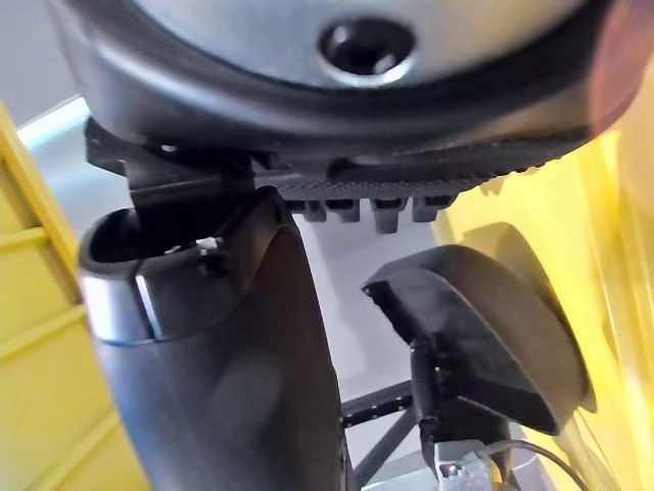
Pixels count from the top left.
The estimated depth of point (x=276, y=361) from the camera is 64 millimeters.
Measured from the camera, point (x=290, y=268) is 74 millimeters away.
Measured from the camera, the closer of point (x=638, y=297) and point (x=277, y=425) is point (x=277, y=425).
Seen from the camera, point (x=148, y=45) lies at a depth of 44 millimeters.
Point (x=276, y=312) sits 66 millimeters from the camera.
The scene depth at point (x=603, y=92) is 49 millimeters.
